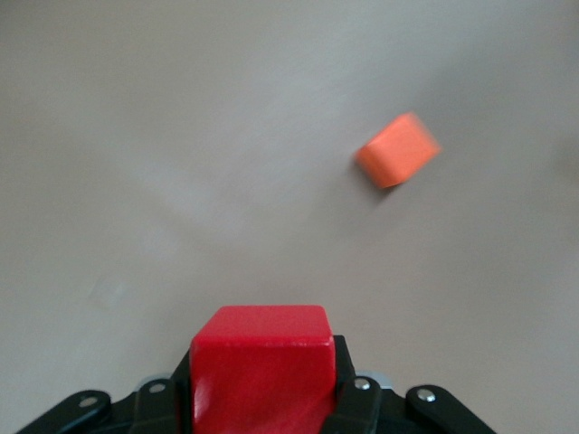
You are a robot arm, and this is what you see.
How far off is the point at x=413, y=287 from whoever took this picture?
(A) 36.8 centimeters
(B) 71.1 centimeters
A
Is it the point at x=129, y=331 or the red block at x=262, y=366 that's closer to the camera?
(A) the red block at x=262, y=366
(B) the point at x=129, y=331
A
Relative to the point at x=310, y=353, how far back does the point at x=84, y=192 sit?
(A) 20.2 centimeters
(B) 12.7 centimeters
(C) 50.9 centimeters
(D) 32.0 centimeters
A
